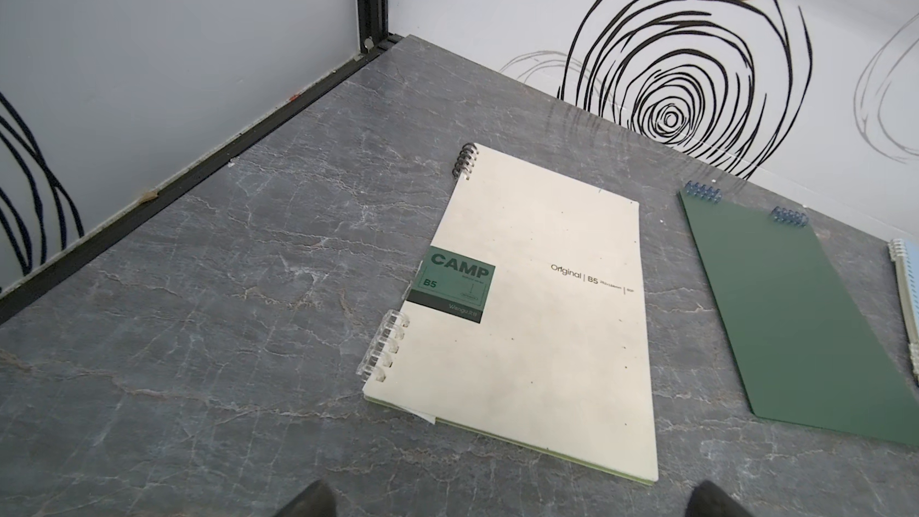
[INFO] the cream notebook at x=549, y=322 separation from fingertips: 18.6cm.
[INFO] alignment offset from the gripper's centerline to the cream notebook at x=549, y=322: Right by 2.6cm / down by 6.2cm.
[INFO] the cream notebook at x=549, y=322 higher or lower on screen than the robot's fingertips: Higher.
